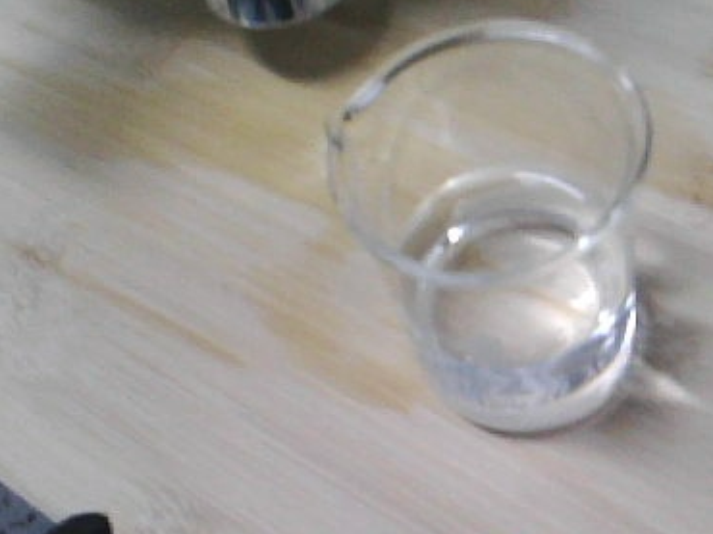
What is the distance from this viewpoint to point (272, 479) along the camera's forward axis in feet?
0.61

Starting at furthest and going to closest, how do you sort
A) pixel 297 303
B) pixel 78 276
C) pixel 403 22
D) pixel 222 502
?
pixel 403 22 → pixel 78 276 → pixel 297 303 → pixel 222 502

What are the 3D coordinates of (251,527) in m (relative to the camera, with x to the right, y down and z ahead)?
(-0.020, 0.050, 0.183)

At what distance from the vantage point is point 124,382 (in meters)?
0.21

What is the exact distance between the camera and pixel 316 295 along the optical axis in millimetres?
210

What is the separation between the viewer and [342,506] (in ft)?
0.59

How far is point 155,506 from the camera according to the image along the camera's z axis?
0.19m

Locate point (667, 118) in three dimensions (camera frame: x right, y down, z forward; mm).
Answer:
(71, -34, 214)

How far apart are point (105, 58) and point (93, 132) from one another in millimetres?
27

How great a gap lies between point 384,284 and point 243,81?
0.256 ft

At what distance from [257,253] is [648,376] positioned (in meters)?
0.09

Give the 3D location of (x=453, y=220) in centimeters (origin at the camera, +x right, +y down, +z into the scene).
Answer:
(2.1, -1.0, 20.6)

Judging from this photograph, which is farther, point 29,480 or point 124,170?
point 124,170

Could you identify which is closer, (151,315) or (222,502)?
(222,502)

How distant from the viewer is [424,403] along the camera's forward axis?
18.8 cm

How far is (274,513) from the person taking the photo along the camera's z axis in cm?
18.3

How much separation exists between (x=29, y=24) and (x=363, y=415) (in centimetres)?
16.9

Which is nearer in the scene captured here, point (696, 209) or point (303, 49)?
point (696, 209)

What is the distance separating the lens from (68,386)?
0.699 ft

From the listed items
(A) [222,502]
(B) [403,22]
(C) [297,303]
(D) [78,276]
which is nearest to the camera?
(A) [222,502]

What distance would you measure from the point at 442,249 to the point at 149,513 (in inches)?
3.17

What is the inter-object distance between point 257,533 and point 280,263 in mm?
63

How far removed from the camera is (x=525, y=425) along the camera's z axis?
0.18 metres
